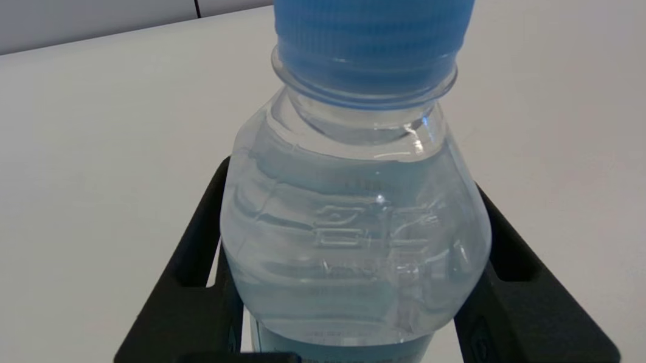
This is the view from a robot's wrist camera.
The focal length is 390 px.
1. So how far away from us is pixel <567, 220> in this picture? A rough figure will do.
26 cm or so.
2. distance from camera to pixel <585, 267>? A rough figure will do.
Estimated at 24 cm.
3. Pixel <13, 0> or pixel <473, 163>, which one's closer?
Pixel <473, 163>, I think.
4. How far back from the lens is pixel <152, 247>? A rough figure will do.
Around 24 cm.
